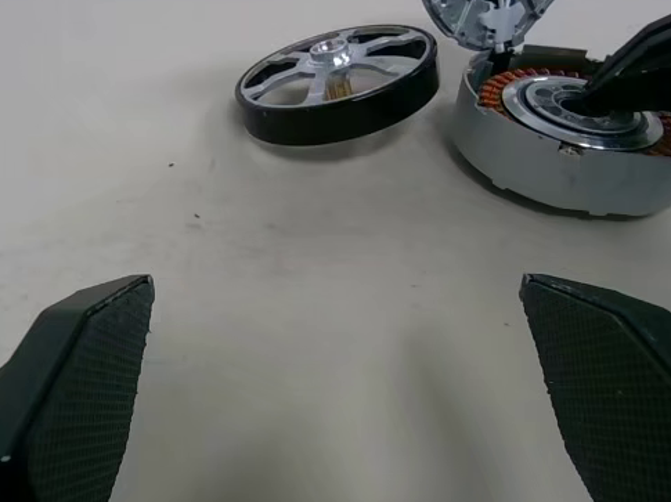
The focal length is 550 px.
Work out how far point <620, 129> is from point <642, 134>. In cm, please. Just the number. 0.8
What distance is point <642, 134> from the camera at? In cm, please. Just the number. 20.7
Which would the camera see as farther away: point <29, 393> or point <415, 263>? point <415, 263>
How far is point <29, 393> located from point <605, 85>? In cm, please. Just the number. 21.7
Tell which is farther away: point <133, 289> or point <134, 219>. point <134, 219>
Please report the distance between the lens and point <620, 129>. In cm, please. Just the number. 20.7
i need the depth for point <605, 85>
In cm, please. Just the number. 21.0
